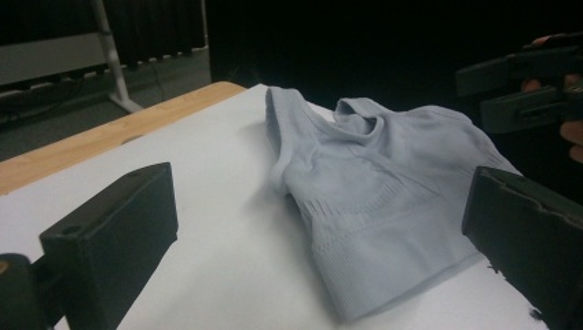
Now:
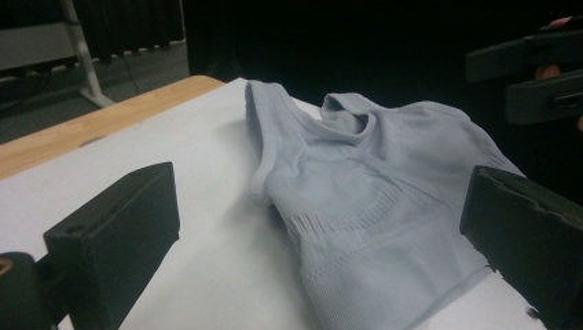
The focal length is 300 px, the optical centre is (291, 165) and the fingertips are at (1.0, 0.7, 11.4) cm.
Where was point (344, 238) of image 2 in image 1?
[349, 220]
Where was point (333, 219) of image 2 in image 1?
[340, 205]
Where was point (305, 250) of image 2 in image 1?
[316, 229]
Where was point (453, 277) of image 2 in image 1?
[445, 258]
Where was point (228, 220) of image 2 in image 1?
[250, 207]
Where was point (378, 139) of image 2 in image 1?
[385, 140]
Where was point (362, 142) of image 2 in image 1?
[370, 142]
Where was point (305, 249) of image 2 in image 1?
[316, 228]
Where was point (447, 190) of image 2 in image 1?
[445, 184]
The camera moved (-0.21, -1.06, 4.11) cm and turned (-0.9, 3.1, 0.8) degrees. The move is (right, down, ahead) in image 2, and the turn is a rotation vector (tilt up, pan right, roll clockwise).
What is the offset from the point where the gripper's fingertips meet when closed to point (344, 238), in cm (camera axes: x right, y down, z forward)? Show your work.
In image 1: (349, 220)
Lens distortion: small
Without the rotation = (349, 220) rotated by (0.9, -3.1, -0.8) degrees = (333, 214)
Shift in y = 214 − 238 = -24 px
Pixels from centre = 214 − 165 = 49 px
Depth = (focal length × move down − pixels from centre × move ahead) ÷ shift = (300 × (-1.06) − 49 × 4.11) ÷ (-24) = (-318 − 201.39) ÷ (-24) = -519.39 ÷ (-24) = 21.6 cm
Right of the camera = (x − centre x) × depth ÷ focal length = (344 − 291) × 21.6 ÷ 300 = 3.8 cm
Down from the camera = (y − centre y) × depth ÷ focal length = (238 − 165) × 21.6 ÷ 300 = 5.3 cm
From the fingertips = (right, down, depth) − fingertips = (3.8, 5.3, 21.6) − (1.0, 0.7, 11.4) = (2.8, 4.6, 10.2) cm
Between the fingers? no
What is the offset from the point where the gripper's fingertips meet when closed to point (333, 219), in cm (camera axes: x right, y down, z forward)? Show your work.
In image 1: (340, 205)
Lens distortion: small
Without the rotation = (340, 205) rotated by (0.9, -3.1, -0.8) degrees = (324, 199)
Shift in y = 199 − 219 = -20 px
Pixels from centre = 199 − 165 = 34 px
Depth = (focal length × move down − pixels from centre × move ahead) ÷ shift = (300 × (-1.06) − 34 × 4.11) ÷ (-20) = (-318 − 139.74) ÷ (-20) = -457.74 ÷ (-20) = 22.9 cm
Right of the camera = (x − centre x) × depth ÷ focal length = (333 − 291) × 22.9 ÷ 300 = 3.2 cm
Down from the camera = (y − centre y) × depth ÷ focal length = (219 − 165) × 22.9 ÷ 300 = 4.1 cm
From the fingertips = (right, down, depth) − fingertips = (3.2, 4.1, 22.9) − (1.0, 0.7, 11.4) = (2.2, 3.4, 11.5) cm
Between the fingers? no
